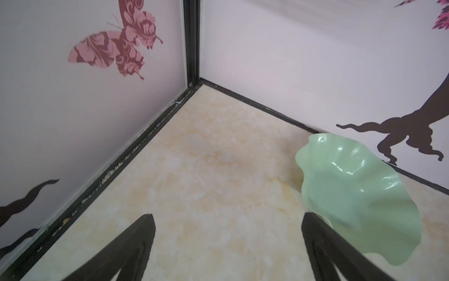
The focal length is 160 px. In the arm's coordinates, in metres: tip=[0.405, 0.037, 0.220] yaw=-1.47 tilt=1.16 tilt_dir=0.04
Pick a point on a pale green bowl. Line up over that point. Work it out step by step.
Pale green bowl: at (353, 190)
Going straight down, the gripper lands at: (206, 256)
Gap right in the picture ≈ 0.329 m
Gap up in the picture ≈ 0.113 m
Picture right, in the arm's axes = (cos(yaw), sin(yaw)) = (cos(-1.47), sin(-1.47)) = (0.101, -0.995)
Picture up, in the arm's axes = (-sin(yaw), cos(yaw)) = (0.995, 0.101)
Move = gap right * picture right + gap up * picture up = 0.329 * (0.101, -0.995) + 0.113 * (0.995, 0.101) = (0.146, -0.316) m
Target = tip + move = (0.405, 0.037) + (0.146, -0.316) = (0.551, -0.279) m
Length of the move = sqrt(0.146^2 + (-0.316)^2) = 0.348 m
Lined up already (within 0.02 m)? 0.348 >= 0.02, so no
